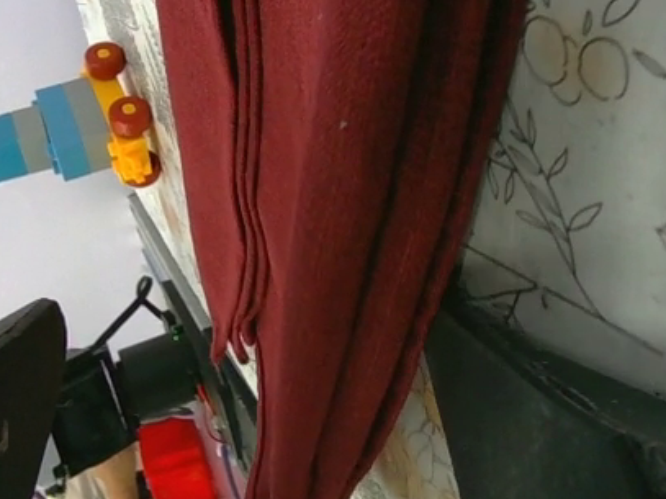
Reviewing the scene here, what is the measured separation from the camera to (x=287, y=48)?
16.2cm

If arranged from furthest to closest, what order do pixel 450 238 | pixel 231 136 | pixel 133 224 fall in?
1. pixel 133 224
2. pixel 231 136
3. pixel 450 238

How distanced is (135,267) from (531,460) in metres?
0.823

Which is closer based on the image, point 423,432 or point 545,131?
point 545,131

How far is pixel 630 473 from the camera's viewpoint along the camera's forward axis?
74 millimetres

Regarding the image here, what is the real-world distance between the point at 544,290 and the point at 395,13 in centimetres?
5.2

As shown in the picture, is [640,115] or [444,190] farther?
[444,190]

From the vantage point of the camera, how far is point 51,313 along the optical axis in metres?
0.133

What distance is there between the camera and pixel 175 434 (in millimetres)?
979

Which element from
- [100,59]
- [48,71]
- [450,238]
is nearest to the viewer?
[450,238]

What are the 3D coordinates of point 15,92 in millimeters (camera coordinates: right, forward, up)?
(-343, 725, 170)

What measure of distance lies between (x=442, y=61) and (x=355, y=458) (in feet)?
0.346

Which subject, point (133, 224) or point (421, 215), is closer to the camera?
point (421, 215)

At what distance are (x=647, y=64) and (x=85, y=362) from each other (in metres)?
0.518

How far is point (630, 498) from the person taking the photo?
74 mm

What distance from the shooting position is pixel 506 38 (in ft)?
0.338

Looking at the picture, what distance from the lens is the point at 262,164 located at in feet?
0.691

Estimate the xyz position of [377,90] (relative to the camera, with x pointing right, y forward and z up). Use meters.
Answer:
(0.006, 0.104, 0.023)

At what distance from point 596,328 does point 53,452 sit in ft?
1.661

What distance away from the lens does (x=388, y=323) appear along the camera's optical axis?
5.36 inches

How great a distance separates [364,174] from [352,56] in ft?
0.065

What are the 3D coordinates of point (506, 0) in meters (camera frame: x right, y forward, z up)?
(0.024, 0.100, 0.034)

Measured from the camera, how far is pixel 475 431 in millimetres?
122
